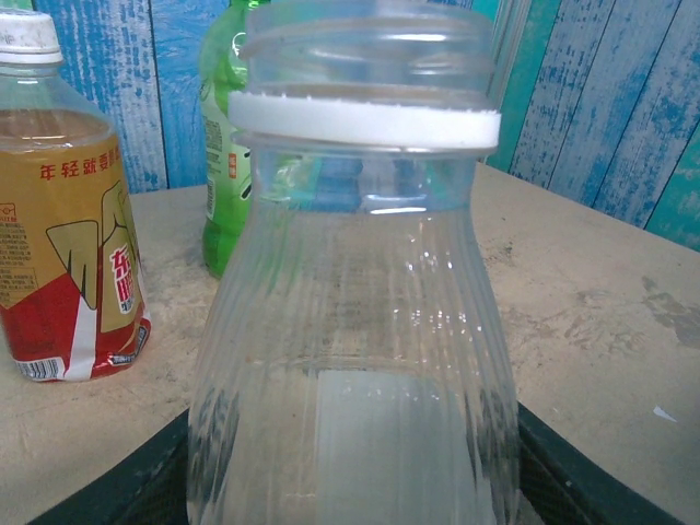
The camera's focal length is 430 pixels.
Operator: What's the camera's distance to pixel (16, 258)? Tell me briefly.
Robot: From the viewpoint of this photo, pixel (16, 258) is 7.6 inches away.
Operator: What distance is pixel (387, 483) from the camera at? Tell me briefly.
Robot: The depth of pixel (387, 483) is 2.5 inches.
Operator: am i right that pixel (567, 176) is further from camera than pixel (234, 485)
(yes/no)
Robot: yes
